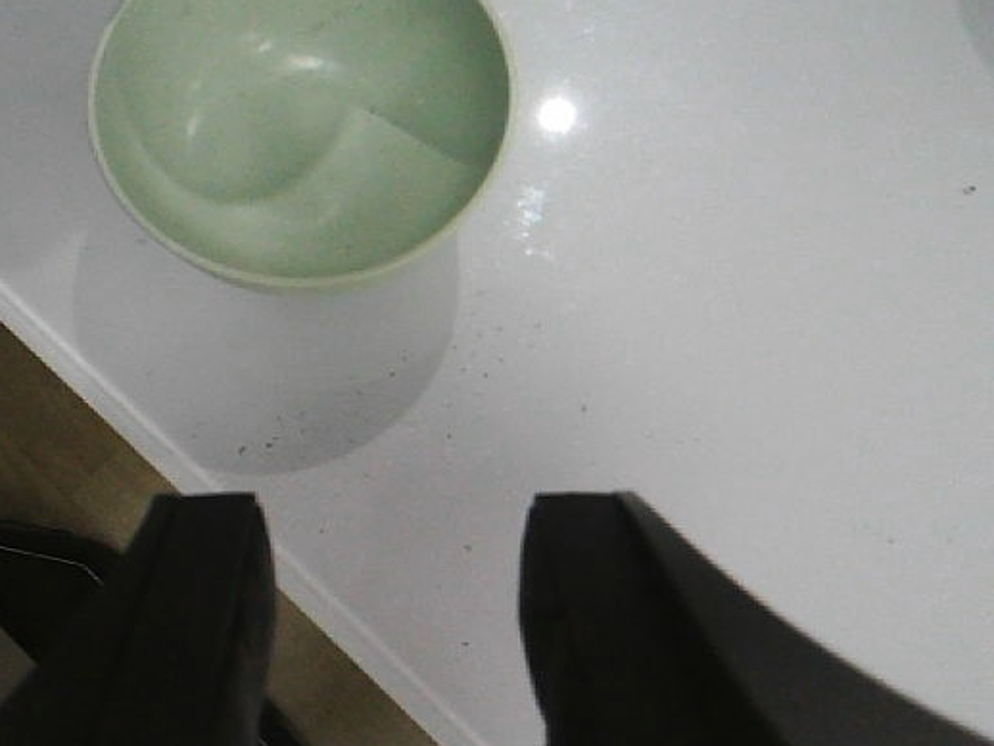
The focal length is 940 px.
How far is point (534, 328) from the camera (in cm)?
33.3
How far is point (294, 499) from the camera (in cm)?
31.3
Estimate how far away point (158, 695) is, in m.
0.080
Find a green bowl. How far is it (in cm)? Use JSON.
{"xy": [300, 79], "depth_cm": 34.8}
